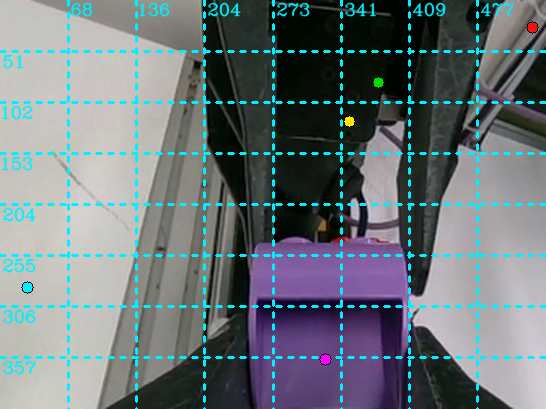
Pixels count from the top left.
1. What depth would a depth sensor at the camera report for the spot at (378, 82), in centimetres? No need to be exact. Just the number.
22
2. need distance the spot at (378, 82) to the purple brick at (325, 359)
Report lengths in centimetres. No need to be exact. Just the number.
12
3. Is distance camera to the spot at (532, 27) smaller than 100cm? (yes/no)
yes
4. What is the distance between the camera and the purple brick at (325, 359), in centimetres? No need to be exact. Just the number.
13
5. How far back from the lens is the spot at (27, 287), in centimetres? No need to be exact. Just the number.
47
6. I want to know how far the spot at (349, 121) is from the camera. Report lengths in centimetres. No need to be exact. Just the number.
23
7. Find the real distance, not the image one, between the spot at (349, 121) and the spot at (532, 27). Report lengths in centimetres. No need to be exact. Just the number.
58
